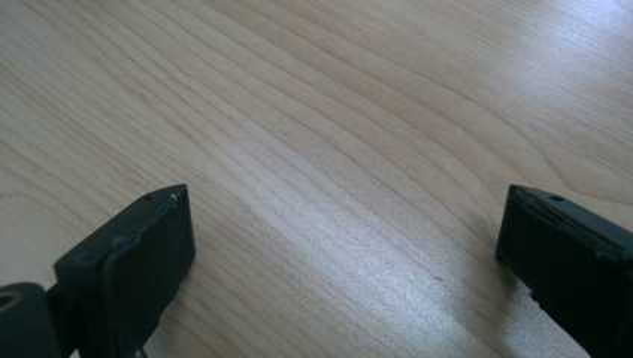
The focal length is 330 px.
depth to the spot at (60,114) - 0.124 metres
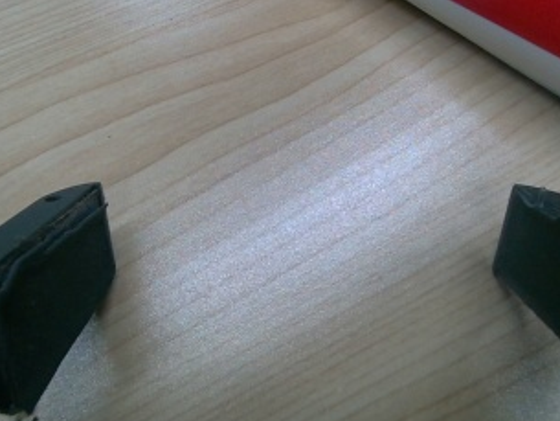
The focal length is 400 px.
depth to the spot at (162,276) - 0.096 metres
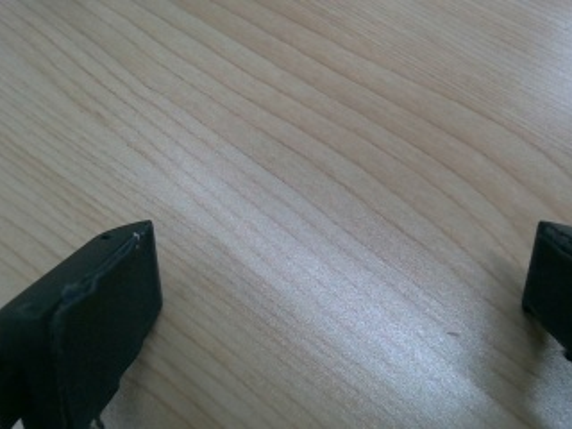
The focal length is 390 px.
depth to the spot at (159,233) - 0.111 metres
